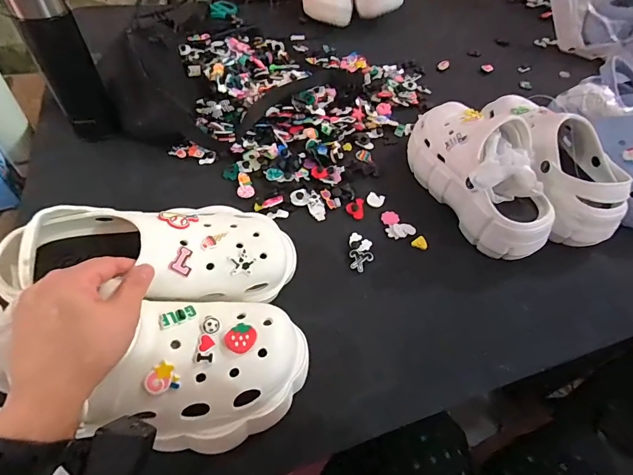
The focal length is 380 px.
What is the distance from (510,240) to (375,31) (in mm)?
641

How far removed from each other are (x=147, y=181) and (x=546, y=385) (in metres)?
0.991

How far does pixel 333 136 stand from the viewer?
615mm

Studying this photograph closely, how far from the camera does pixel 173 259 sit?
36.0cm

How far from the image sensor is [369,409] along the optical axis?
1.406 feet

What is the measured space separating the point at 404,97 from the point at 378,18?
0.285m

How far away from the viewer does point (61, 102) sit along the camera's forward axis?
1.830 feet

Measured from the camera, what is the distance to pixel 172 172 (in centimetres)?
57.7

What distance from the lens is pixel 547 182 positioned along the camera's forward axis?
1.554 ft

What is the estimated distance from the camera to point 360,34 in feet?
2.839

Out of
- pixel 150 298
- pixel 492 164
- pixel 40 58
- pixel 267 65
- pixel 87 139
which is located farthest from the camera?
pixel 267 65

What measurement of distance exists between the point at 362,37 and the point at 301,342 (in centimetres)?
76.3

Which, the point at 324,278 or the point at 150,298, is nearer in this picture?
the point at 150,298

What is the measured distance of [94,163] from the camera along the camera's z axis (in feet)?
1.902

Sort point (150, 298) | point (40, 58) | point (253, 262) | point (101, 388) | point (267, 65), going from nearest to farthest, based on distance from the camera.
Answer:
point (101, 388)
point (150, 298)
point (253, 262)
point (40, 58)
point (267, 65)

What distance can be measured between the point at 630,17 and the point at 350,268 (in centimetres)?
89.4

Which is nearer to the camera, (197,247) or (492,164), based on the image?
(197,247)

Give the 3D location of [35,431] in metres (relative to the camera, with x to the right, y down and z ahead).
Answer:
(-0.162, 0.113, 0.235)

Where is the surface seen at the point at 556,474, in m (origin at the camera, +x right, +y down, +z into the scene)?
(0.312, 0.307, 0.475)

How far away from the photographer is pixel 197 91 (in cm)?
69.7

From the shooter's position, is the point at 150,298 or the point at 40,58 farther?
the point at 40,58

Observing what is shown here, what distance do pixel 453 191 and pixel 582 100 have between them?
26.2 centimetres

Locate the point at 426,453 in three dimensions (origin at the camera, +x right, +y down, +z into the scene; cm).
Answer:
(14.8, 28.8, 50.1)
